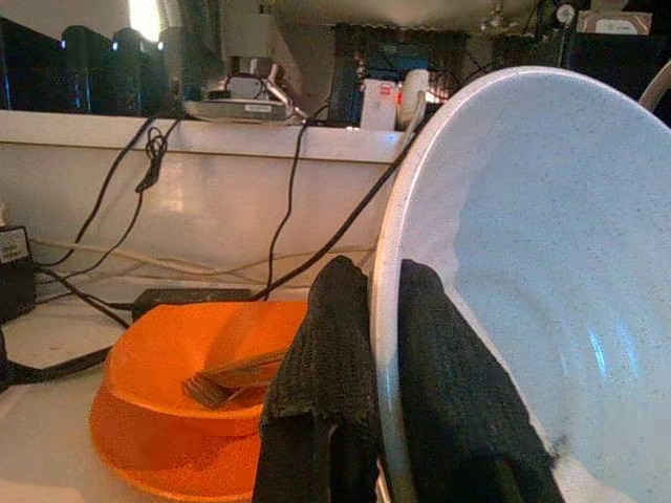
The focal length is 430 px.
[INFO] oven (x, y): not found
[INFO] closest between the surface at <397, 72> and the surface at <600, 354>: the surface at <600, 354>
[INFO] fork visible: yep
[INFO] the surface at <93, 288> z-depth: 21.0 inches
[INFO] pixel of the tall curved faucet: tall curved faucet not found
